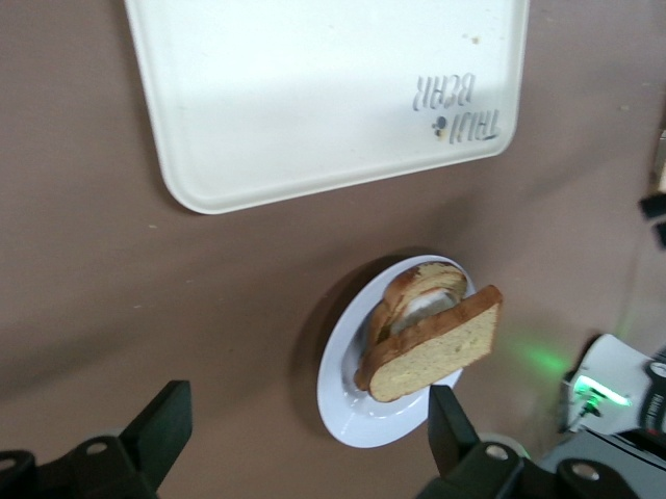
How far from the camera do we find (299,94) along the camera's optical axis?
0.311 m

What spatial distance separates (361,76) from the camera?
33.7 cm

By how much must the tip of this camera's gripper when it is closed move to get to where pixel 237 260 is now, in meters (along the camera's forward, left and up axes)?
(0.161, 0.069, 0.057)

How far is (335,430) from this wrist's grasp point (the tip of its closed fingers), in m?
0.259

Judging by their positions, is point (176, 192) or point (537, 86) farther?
point (537, 86)

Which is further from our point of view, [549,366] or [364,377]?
[549,366]

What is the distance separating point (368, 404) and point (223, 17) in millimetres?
382

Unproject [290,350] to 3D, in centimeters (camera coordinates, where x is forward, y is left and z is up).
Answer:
(38.2, 4.3, -9.2)

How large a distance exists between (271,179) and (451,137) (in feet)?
0.672

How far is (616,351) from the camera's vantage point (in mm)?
764

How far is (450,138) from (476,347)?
216mm

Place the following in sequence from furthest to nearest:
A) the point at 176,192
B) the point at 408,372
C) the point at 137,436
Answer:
the point at 408,372, the point at 176,192, the point at 137,436

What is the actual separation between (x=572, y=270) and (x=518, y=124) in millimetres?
312

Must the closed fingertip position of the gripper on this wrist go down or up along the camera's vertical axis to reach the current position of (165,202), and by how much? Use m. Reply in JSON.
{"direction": "up", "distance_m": 0.099}

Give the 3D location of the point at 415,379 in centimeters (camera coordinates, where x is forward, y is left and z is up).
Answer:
(40.7, -8.0, -12.7)

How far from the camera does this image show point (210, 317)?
32.6 cm

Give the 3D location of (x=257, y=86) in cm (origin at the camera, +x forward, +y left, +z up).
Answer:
(29.1, 5.7, 12.1)

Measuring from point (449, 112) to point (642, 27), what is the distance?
0.401 metres

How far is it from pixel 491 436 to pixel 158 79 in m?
0.683

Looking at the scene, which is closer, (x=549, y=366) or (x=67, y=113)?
(x=67, y=113)

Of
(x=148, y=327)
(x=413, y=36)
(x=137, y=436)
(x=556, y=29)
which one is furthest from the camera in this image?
(x=556, y=29)

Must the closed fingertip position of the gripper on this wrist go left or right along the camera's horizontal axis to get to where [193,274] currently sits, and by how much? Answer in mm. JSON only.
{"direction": "left", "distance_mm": 99}

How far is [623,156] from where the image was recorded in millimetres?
649

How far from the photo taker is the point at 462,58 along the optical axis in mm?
394

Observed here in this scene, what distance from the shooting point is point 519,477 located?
9.7 centimetres

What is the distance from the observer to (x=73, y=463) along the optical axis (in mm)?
99

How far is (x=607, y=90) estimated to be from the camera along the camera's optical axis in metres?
0.565
